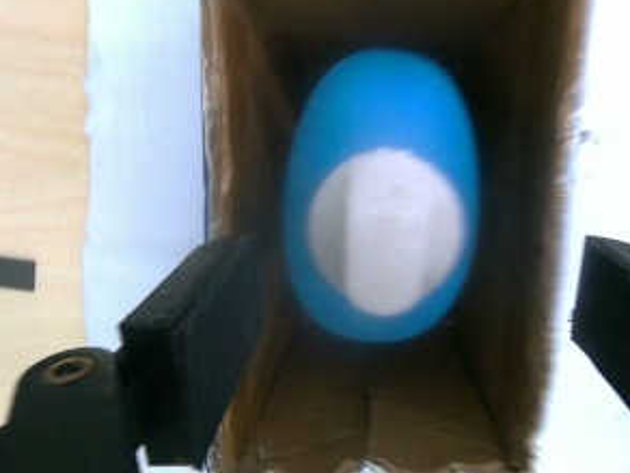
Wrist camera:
Q: Quick one: how much further out is the spot at (x=9, y=359) than the spot at (x=195, y=441) (centimeters)? Round it.
A: 28 centimeters
Q: Range to the spot at (x=229, y=39) (centimeters)? Round it.
A: 13 centimeters
Q: Tell me if the spot at (x=484, y=456) is beyond 30 centimeters from the camera. Yes or no?
A: no
Q: Could you estimate how far the spot at (x=432, y=122) is from the camera (centimeters)? Round it.
A: 12 centimeters
Q: Please report the distance between the lens and the spot at (x=333, y=76). I need it in centimeters. Round it.
A: 14 centimeters
Q: The spot at (x=503, y=93) is how far from the camera (centimeters)? Round it.
A: 16 centimeters
